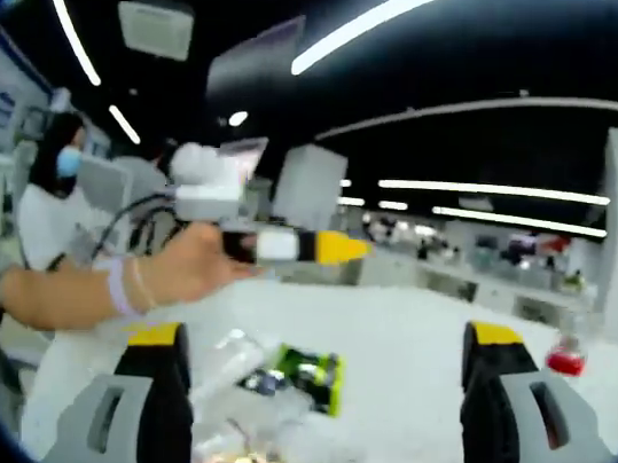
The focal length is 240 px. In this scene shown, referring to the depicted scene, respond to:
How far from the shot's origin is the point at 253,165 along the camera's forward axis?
2.551 ft

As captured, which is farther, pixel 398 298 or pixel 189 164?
pixel 398 298

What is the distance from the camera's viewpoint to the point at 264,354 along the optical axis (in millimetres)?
261

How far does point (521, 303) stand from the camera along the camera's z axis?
5.760 feet

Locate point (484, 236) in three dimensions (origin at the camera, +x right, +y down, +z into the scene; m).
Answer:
(3.653, 0.152, 4.156)

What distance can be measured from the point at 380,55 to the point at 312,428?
3000 mm

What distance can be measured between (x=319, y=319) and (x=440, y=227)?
529.2cm

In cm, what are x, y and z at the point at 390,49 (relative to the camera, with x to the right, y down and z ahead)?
(84.2, -195.1, 197.7)

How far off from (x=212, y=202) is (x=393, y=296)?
0.740 meters

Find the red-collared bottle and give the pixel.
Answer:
(566, 356)

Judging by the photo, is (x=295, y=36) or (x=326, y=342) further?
(x=295, y=36)

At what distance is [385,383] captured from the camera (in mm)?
270

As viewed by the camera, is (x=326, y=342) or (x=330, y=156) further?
(x=330, y=156)

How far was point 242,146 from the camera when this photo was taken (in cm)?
86.6

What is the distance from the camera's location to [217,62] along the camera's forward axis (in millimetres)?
917

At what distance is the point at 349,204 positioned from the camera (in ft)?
20.225

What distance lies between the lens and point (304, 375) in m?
0.262

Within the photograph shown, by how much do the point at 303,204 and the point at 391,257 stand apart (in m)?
2.361
